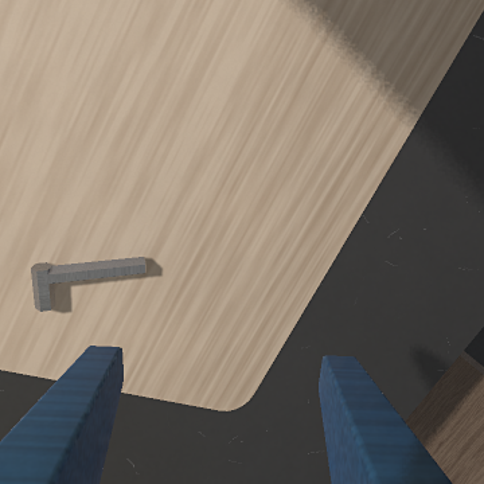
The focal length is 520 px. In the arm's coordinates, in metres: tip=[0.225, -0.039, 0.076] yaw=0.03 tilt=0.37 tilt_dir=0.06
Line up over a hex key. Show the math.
Hex key: at (77, 273)
Going straight down, the gripper lands at: (96, 140)
Error right in the image ≈ -0.014 m
Error up in the image ≈ -0.063 m
Image right, in the arm's axes = (cos(yaw), sin(yaw)) = (cos(0.03), sin(0.03)) = (1.000, 0.030)
Image up, in the arm's axes = (-sin(yaw), cos(yaw)) = (-0.030, 1.000)
Move = error right · image right + error up · image up = -0.014 · (1.000, 0.030) + (-0.063) · (-0.030, 1.000) = (-0.012, -0.063) m
Goal = tip + move = (0.225, -0.039) + (-0.012, -0.063) = (0.213, -0.102) m
Distance to move = √((-0.012)² + (-0.063)²) = 0.064 m
Lined up already (within 0.02 m)? 0.064 ≥ 0.02, so no
